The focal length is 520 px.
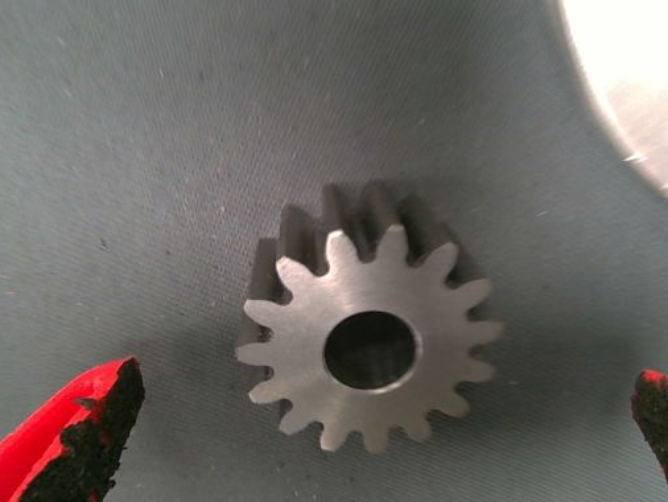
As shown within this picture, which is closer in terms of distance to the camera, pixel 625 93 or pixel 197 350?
pixel 625 93

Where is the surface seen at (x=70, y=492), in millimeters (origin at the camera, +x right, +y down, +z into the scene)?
(-37, 34, 72)

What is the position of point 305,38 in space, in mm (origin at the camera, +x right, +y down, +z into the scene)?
(-5, -36, 89)

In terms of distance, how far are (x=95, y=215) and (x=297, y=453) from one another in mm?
71

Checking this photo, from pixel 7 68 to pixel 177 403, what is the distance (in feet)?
0.240

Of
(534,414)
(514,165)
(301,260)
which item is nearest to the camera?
(301,260)

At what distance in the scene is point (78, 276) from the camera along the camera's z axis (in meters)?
0.102

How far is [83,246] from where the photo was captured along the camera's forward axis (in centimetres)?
9.9

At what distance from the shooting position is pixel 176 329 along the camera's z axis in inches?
4.24

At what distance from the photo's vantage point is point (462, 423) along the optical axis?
0.123 meters

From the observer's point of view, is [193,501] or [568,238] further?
[193,501]

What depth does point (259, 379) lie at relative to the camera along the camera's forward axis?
85 millimetres

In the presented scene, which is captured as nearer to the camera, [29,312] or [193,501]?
[29,312]

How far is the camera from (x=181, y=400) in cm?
11.5

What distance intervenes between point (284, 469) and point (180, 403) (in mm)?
31

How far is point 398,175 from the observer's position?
99 mm

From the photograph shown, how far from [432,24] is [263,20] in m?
0.029

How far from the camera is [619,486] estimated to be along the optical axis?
13.5 cm

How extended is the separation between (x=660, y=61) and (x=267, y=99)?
0.068 metres

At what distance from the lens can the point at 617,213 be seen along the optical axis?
0.344 feet

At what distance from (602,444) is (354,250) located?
0.324 ft

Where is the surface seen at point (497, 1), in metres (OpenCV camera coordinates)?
(0.028, -0.043, 0.088)

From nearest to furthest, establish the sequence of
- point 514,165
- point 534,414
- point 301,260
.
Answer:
point 301,260 → point 514,165 → point 534,414
